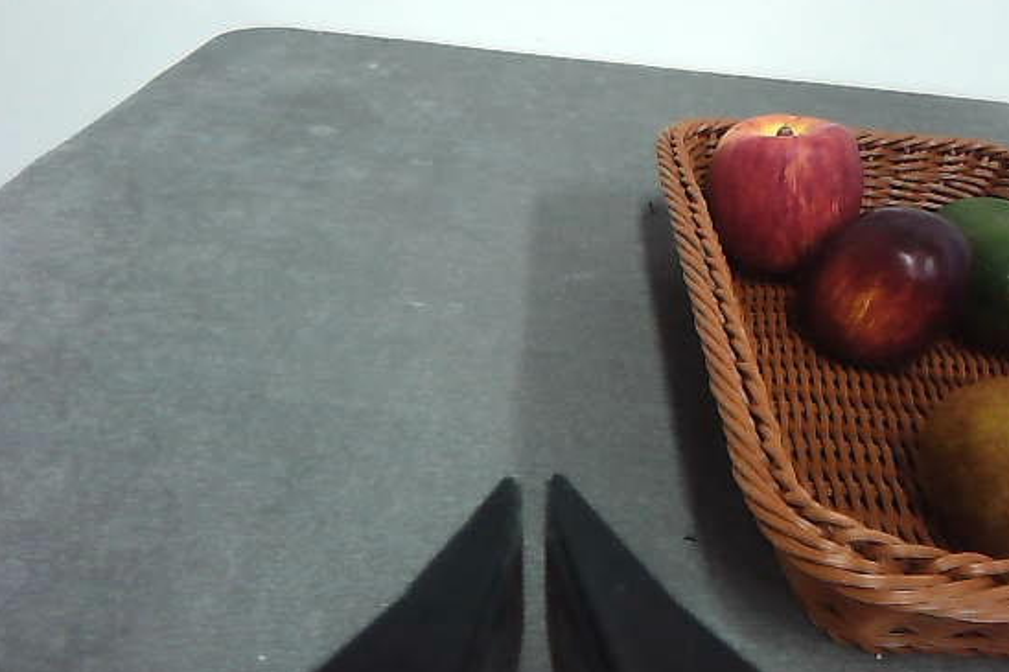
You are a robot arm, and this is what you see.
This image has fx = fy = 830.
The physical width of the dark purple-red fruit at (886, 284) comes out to 6.6 cm.
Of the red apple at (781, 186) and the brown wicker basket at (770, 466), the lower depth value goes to the brown wicker basket.
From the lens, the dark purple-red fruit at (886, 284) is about 31.8 cm away.
